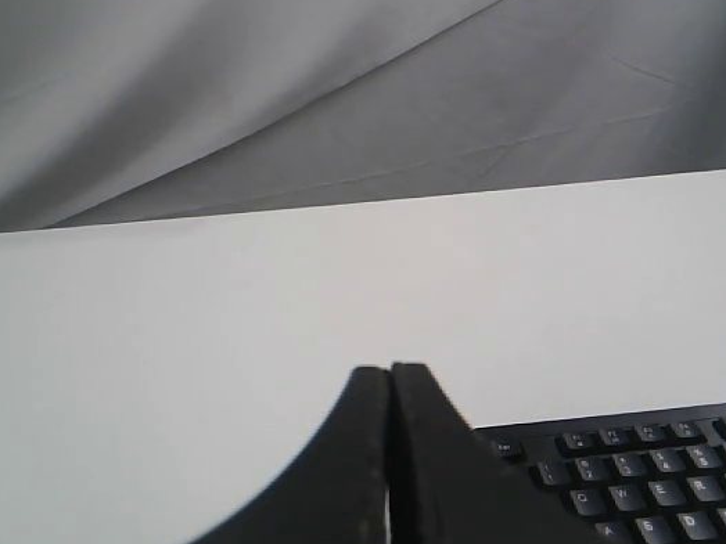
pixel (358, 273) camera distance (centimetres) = 53.2
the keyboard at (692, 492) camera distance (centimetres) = 31.7
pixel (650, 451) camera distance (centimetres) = 33.5
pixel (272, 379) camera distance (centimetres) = 43.5
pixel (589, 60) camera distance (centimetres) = 100.6
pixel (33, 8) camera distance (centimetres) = 81.6
